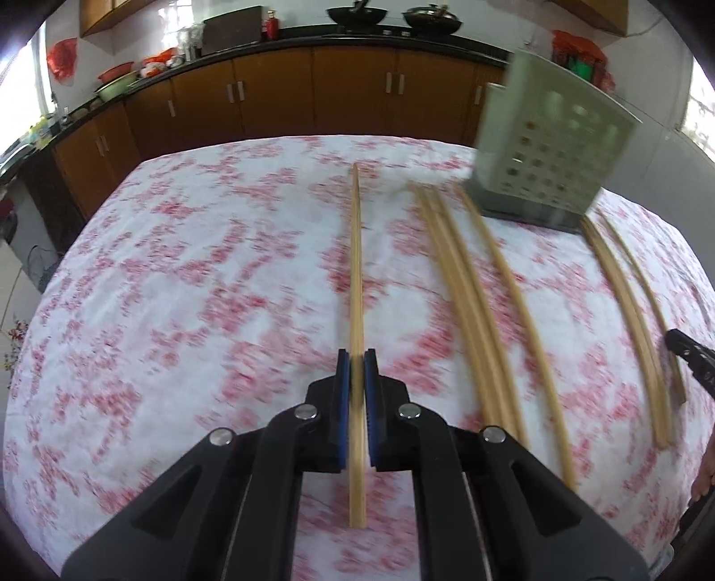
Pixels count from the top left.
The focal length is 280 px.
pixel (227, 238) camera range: 0.177 metres
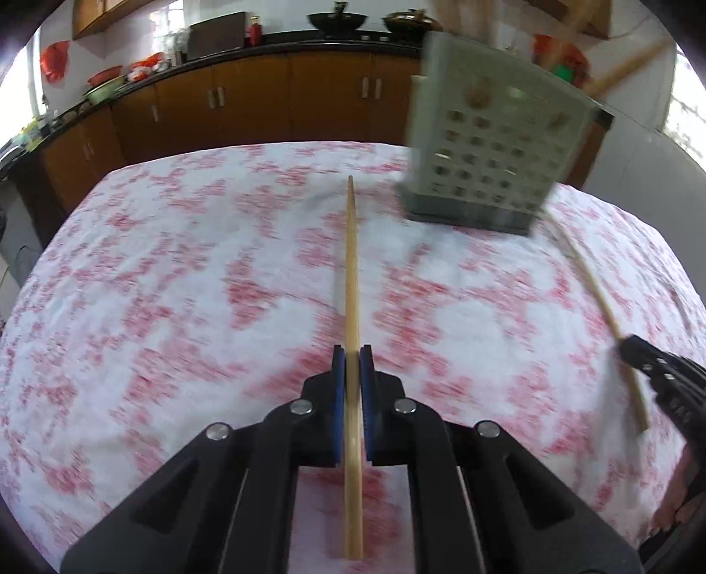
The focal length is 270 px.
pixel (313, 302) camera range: 0.148 metres
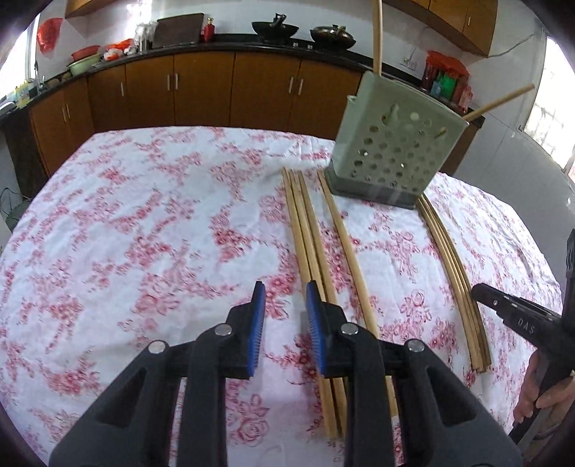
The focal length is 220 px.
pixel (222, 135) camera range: 0.298 metres
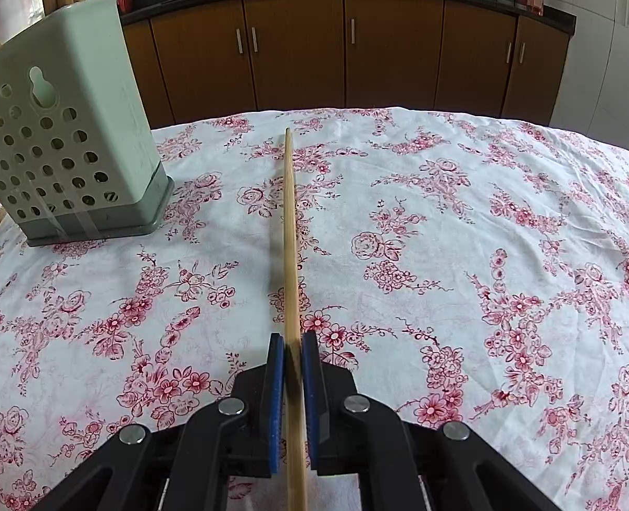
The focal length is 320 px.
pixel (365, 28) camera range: 0.998 metres
